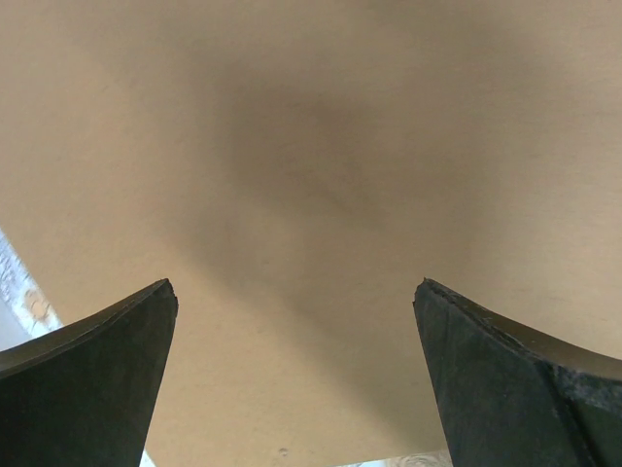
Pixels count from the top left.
Does the gap between the lens and the spot at (71, 331) exceed 5 inches? Reply YES or NO. Answer: NO
Length of the straight line joining the board at (319, 145) and the spot at (468, 208), in inches? Answer: about 2.5 inches
how far away is the board at (319, 145) from the camera in this shot
Report lengths in inches. Answer: about 6.8 inches
